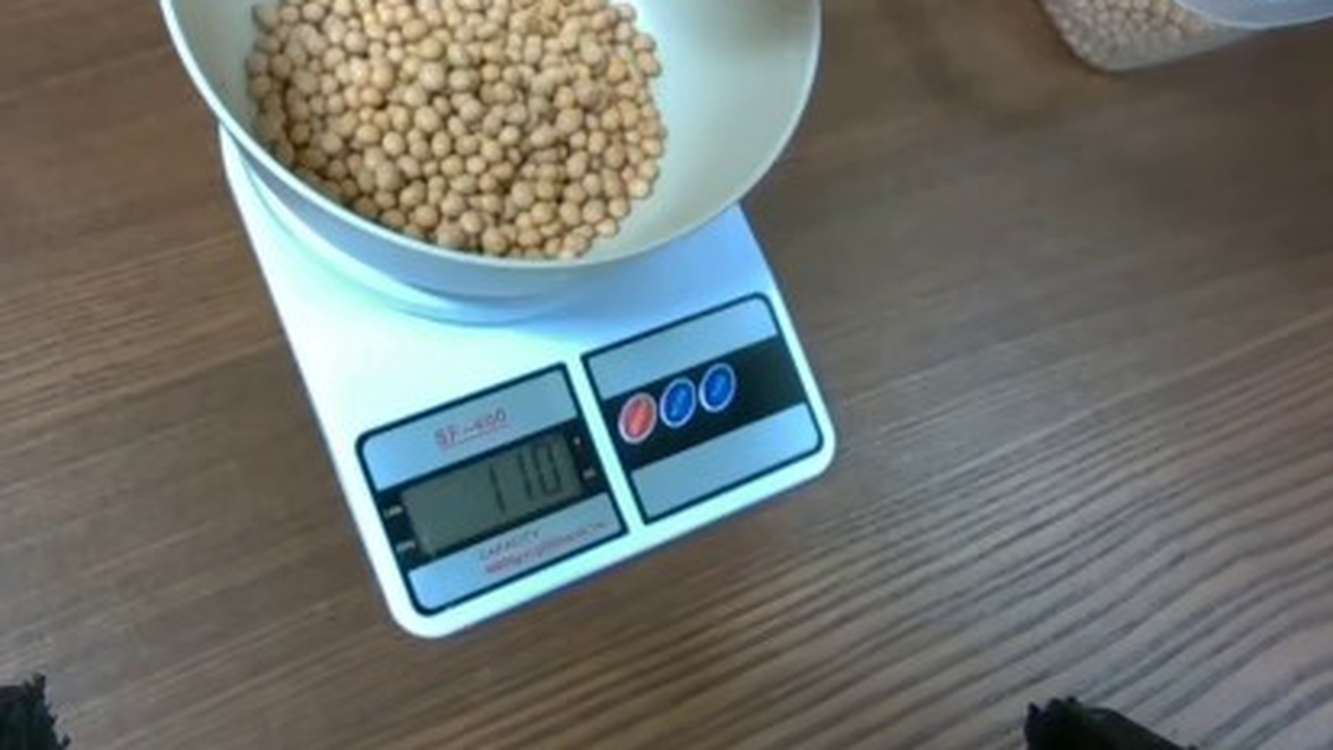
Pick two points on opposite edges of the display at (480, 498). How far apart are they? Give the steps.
Physical size ≈ 5.2 cm
Opposite edges: (414, 525), (576, 460)
Size in the image = √((576 - 414)² + (525 - 460)²) = 175 px
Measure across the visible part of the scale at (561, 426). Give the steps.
Physical size ≈ 14.9 cm
Opposite edges: (309, 395), (745, 227)
Size in the image = √((745 - 309)² + (395 - 227)²) = 467 px
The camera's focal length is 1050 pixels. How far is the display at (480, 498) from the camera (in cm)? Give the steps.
Distance = focal length · physical size / size in the image = 1050 · 5.2 / 175 = 31.2 cm
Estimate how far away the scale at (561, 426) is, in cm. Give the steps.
Distance = focal length · physical size / size in the image = 1050 · 14.9 / 467 = 33.5 cm
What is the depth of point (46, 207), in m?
0.320
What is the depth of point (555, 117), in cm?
30.8
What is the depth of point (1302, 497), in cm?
39.2
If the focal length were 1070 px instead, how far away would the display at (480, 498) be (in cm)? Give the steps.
Distance = focal length · physical size / size in the image = 1070 · 5.2 / 175 = 31.8 cm
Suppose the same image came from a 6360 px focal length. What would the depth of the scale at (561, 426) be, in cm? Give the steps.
Distance = focal length · physical size / size in the image = 6360 · 14.9 / 467 = 202.9 cm
